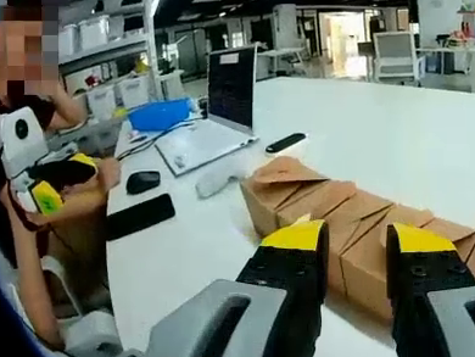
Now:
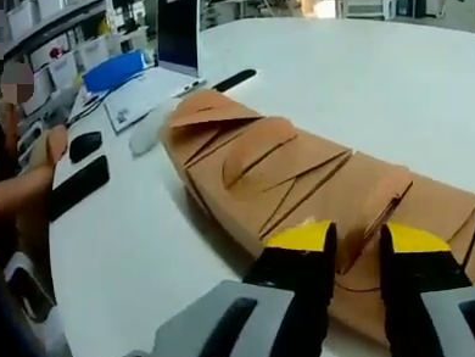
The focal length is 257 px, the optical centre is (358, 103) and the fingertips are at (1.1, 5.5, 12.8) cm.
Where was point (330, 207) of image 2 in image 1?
[382, 237]
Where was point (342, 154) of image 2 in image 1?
[389, 206]
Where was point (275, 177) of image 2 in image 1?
[344, 220]
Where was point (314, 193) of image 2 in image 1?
[371, 229]
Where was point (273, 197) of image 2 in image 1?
[344, 232]
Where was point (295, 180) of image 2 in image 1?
[358, 223]
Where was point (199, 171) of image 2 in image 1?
[284, 215]
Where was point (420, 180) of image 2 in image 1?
[439, 221]
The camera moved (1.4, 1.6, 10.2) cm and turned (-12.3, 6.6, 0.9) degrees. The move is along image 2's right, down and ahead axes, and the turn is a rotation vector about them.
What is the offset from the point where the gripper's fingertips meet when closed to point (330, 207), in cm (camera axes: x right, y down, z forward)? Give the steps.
In image 1: (382, 237)
Lens distortion: too large to triangulate
Depth: about 13.5 cm
Right of the camera: about -1.6 cm
Down from the camera: about 5.8 cm
From the fingertips = (right, down, depth) - fingertips = (-1.6, 5.8, 13.5) - (1.1, 5.5, 12.8) = (-2.7, 0.3, 0.7) cm
Is that point where the fingertips would close? maybe
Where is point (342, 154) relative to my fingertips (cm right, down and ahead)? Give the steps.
In image 1: (389, 206)
Lens distortion: too large to triangulate
Depth: about 18.0 cm
Right of the camera = (x - centre x) * depth / focal length = (342 - 358) * 18.0 / 257 = -1.1 cm
Down from the camera = (y - centre y) * depth / focal length = (154 - 103) * 18.0 / 257 = 3.6 cm
From the fingertips = (right, down, depth) - fingertips = (-1.1, 3.6, 18.0) - (1.1, 5.5, 12.8) = (-2.2, -1.9, 5.2) cm
Is that point where the fingertips would close? no
